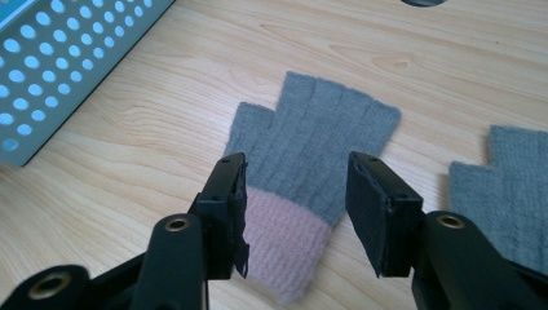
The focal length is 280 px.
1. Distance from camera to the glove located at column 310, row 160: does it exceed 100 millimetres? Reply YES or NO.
YES
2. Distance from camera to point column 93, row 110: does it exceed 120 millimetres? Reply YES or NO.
YES
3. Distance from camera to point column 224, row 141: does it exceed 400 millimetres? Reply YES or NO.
NO
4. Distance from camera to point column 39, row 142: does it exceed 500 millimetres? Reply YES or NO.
NO
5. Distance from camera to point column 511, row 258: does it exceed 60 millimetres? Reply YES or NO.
YES
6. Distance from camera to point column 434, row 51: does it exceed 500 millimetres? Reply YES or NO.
NO
